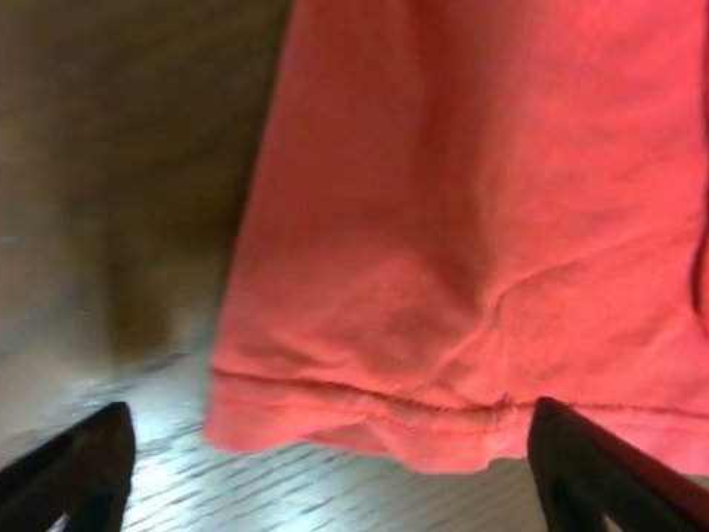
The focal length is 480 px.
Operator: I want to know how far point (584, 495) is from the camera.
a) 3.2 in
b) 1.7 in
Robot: a
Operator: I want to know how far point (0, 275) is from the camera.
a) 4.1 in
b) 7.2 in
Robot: a
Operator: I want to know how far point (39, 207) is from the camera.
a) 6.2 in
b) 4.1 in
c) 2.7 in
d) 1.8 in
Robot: b
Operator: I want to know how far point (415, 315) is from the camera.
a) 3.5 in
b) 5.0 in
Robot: b
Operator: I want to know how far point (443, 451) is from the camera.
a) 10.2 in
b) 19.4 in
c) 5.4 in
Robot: c
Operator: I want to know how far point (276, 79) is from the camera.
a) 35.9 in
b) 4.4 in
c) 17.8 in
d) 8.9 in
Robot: b
